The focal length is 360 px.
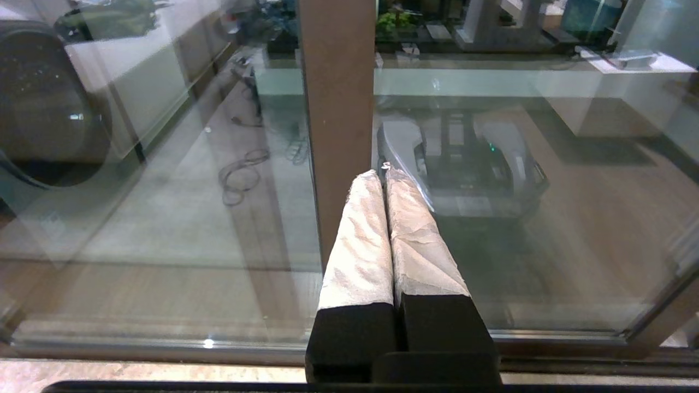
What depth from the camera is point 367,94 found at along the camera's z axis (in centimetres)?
24.8

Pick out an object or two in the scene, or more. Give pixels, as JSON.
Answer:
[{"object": "brown upright stile", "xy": [337, 109]}]
